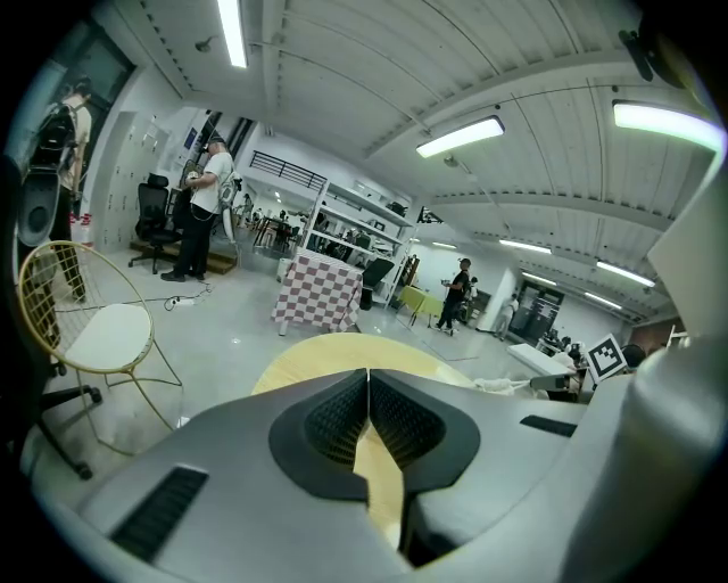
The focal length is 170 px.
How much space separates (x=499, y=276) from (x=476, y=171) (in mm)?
3599

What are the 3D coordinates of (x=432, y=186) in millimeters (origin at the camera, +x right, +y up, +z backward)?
(1509, 2249, -3369)

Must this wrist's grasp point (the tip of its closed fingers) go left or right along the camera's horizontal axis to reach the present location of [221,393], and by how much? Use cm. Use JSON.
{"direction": "left", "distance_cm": 84.3}

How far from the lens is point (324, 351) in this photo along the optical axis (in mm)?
372

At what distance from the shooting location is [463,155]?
202.7 cm

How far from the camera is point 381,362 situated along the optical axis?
41.1 cm

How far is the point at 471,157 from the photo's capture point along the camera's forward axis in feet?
6.510

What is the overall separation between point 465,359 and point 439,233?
4083 millimetres

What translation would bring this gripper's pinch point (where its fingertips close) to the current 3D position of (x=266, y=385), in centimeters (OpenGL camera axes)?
(-15.9, -9.8, -11.2)

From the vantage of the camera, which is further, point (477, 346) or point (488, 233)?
point (488, 233)

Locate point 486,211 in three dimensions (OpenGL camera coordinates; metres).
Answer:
(2.727, 1.706, -3.216)

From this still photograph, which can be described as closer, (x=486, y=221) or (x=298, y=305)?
(x=298, y=305)

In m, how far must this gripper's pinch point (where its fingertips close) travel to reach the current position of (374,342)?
0.409

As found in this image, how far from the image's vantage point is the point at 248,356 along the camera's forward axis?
1092 mm

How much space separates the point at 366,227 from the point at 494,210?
2.795m

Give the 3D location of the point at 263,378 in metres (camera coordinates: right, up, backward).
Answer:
(-0.161, -0.145, -0.229)

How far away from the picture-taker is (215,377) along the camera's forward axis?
79.3cm

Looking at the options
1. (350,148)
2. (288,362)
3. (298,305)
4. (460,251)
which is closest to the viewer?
(288,362)

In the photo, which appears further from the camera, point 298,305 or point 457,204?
point 457,204

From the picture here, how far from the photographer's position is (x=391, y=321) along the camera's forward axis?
9.985 ft

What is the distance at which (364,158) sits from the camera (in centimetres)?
292.4

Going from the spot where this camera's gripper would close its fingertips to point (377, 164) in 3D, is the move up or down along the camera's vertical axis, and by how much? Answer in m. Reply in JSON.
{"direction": "up", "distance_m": 2.621}

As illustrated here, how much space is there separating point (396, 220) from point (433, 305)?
1.878m

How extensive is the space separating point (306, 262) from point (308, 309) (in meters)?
0.424

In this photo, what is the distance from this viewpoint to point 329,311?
1.564 metres

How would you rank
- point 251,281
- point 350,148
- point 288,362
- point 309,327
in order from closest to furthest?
1. point 288,362
2. point 309,327
3. point 251,281
4. point 350,148

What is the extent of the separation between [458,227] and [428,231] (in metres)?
1.092
